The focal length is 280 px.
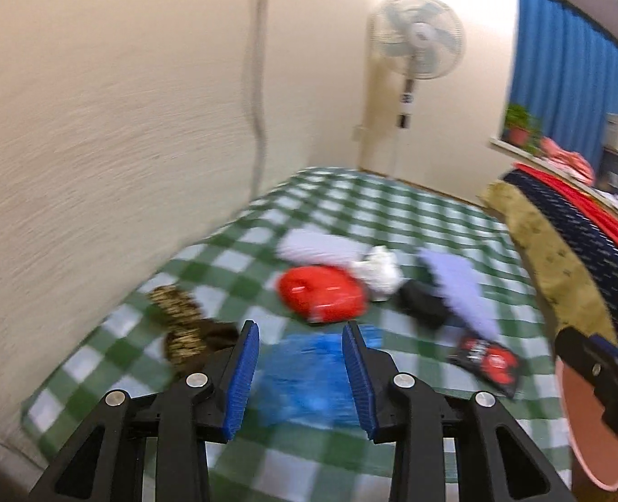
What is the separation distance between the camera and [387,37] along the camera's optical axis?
0.927 metres

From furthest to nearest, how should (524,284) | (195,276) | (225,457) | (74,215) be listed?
(524,284) → (195,276) → (74,215) → (225,457)

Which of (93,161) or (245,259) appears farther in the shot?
(245,259)

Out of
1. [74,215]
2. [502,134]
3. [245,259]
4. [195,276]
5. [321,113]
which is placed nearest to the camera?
[74,215]

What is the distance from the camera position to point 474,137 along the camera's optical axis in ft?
4.215

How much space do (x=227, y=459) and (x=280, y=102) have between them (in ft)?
1.624

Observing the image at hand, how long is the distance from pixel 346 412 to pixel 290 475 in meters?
0.058

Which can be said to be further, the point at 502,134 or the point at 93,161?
the point at 502,134

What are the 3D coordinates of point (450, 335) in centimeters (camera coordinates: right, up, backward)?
(14.6, -8.5, -25.1)

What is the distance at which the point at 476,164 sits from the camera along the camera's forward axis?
4.450 ft

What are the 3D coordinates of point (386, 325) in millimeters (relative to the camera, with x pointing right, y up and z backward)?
(75, -71, -253)

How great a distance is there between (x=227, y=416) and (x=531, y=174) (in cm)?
115.1

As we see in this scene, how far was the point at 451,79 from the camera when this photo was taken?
116.2 cm

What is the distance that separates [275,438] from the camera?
14.8 centimetres

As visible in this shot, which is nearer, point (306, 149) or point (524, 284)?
point (524, 284)

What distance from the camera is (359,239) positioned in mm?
385

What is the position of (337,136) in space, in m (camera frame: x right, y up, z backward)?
(0.101, 0.398, -0.909)

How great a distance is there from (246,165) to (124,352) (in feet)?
1.028

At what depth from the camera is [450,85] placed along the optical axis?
1.182m

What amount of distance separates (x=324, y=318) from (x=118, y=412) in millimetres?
197

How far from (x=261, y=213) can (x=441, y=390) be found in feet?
1.005

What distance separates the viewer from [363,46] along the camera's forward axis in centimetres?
90.8

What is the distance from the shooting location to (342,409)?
16.5 centimetres
